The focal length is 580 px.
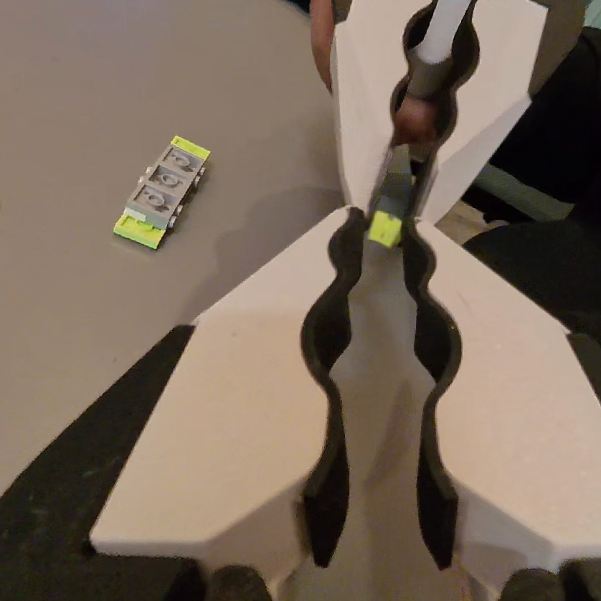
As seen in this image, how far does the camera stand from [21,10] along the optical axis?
0.305 m

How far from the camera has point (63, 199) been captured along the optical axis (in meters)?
0.231

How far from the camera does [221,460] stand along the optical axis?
77 millimetres

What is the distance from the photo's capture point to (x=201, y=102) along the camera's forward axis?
0.317 meters

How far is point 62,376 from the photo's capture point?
0.605 ft

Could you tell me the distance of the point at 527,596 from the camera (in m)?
0.057

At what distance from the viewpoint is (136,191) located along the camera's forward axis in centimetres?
23.2

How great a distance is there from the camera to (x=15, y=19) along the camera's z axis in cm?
29.7

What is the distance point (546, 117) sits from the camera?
1.052 ft
